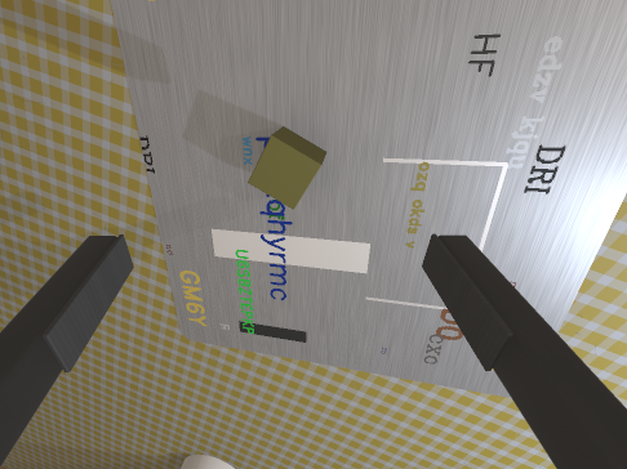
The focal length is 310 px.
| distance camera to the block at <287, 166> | 6.8in. |
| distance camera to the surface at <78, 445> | 17.8in. |
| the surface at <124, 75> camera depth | 7.4in. |
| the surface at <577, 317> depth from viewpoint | 9.2in. |
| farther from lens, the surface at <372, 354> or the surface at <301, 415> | The surface at <301, 415>. |
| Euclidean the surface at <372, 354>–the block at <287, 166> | 7.3in. |
